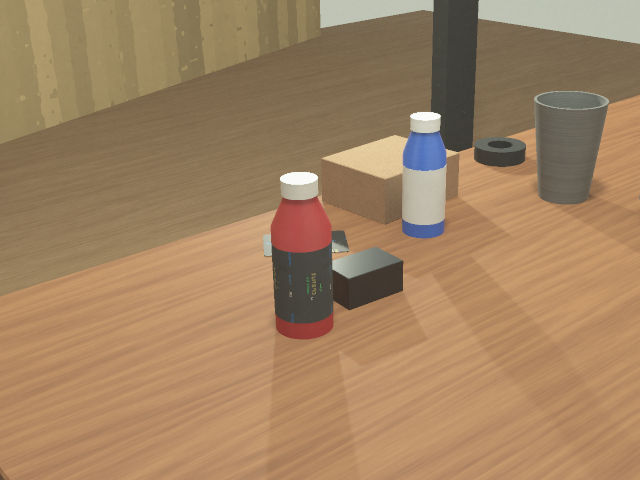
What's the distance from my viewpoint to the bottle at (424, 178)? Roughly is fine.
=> 898 millimeters
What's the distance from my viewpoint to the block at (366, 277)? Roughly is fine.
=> 784 millimeters
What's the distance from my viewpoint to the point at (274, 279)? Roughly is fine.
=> 736 millimeters
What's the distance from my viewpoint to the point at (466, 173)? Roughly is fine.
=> 1103 millimeters
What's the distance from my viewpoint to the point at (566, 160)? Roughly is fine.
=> 973 millimeters
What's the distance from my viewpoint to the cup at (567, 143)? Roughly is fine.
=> 964 millimeters
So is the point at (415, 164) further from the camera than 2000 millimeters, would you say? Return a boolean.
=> false
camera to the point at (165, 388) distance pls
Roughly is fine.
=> 679 millimeters
